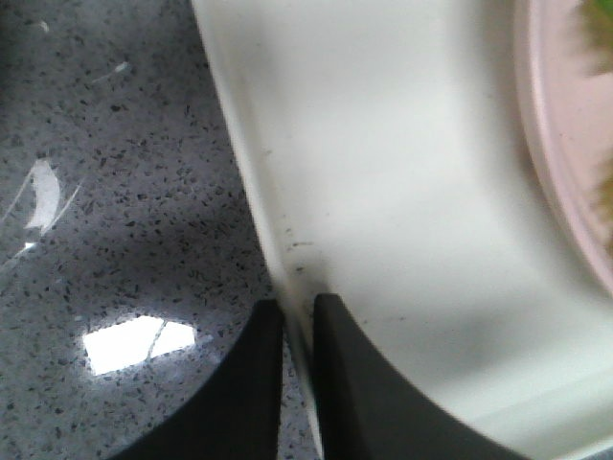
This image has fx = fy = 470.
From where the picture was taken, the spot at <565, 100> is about 128 mm away.
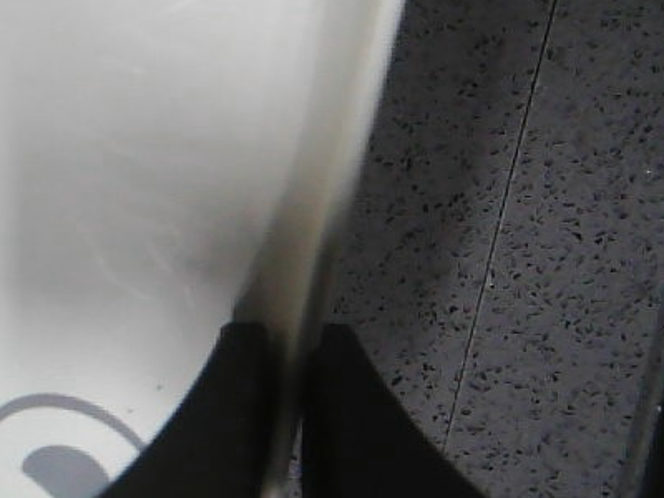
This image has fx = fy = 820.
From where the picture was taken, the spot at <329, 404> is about 94 mm away.
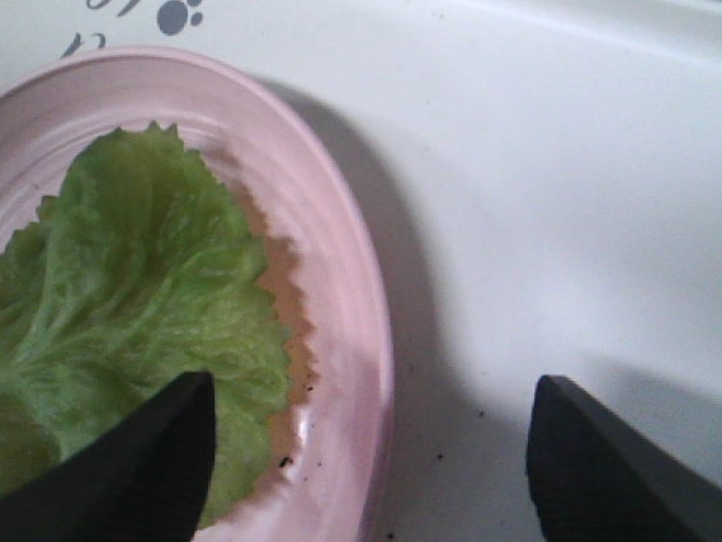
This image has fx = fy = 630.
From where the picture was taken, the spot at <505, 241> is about 161 mm away.
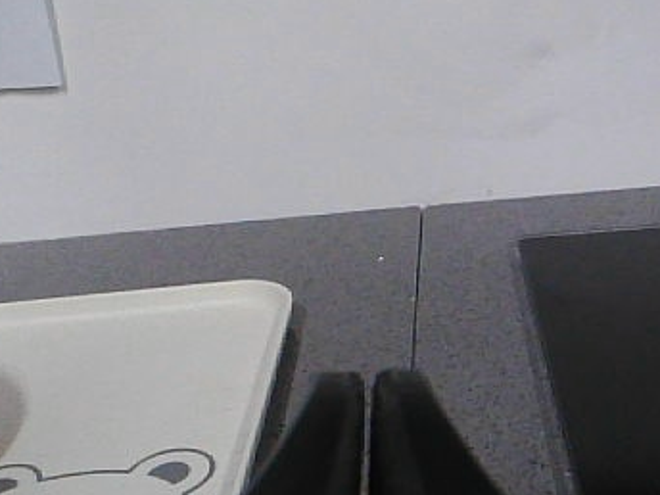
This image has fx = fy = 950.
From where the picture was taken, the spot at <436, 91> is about 670 mm away.
